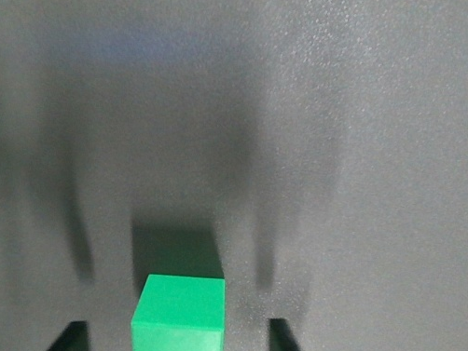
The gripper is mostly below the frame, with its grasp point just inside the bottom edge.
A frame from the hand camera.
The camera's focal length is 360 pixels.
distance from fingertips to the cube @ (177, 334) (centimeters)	3.6
